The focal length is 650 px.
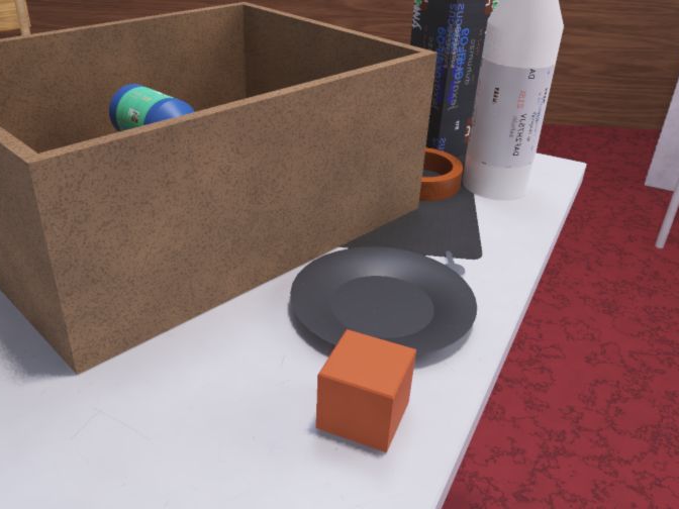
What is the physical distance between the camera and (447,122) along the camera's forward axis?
803 mm

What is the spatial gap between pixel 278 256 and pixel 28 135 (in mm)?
308

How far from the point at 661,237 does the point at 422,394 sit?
2.105m

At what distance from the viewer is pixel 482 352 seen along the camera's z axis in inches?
20.29

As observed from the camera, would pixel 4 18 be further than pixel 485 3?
Yes

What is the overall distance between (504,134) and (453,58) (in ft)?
0.403

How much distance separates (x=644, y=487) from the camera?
4.681 ft

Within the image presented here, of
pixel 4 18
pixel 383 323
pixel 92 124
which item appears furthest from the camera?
pixel 4 18

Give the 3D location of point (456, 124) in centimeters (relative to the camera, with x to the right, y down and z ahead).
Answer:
(14.6, -16.3, 81.5)

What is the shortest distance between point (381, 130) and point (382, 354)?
0.261 meters

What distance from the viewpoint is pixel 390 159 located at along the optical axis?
643 mm

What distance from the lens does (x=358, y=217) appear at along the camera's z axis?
644 mm

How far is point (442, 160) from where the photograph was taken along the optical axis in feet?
2.577

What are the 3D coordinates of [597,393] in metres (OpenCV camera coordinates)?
(0.656, 0.354, 1.668)

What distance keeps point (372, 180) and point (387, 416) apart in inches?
11.34

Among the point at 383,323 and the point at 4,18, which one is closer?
the point at 383,323

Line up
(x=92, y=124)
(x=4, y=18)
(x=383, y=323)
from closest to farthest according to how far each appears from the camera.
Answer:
1. (x=383, y=323)
2. (x=92, y=124)
3. (x=4, y=18)

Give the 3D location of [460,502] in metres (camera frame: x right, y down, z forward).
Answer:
(0.254, 0.522, 1.368)

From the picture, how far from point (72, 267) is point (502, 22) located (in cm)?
47.8

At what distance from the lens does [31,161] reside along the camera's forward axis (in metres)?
0.384

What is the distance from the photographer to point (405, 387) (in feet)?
1.420

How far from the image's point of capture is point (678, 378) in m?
1.732
